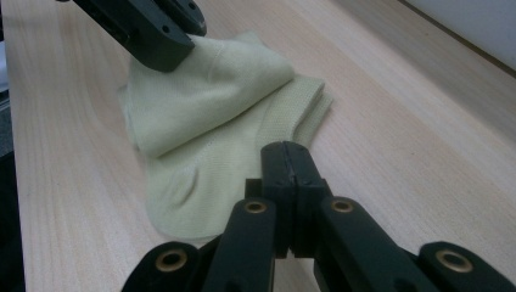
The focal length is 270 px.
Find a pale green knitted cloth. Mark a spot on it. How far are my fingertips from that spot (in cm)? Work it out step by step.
Where the fingertips would meet: pixel (278, 161), depth ≈ 11.2 cm
Pale green knitted cloth: pixel (208, 111), depth ≈ 12.3 cm
Ahead = object depth − fingertip depth = 12.3 − 11.2 = 1.1 cm
Right of the fingertips ≈ -3.1 cm
Down from the fingertips ≈ -2.3 cm
Total distance = √(ahead² + right² + down²) = √(1.1² + (-3.1)² + (-2.3)²) = 4.0 cm
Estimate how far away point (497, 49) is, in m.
0.125
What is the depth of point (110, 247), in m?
0.118
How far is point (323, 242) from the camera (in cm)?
6.5
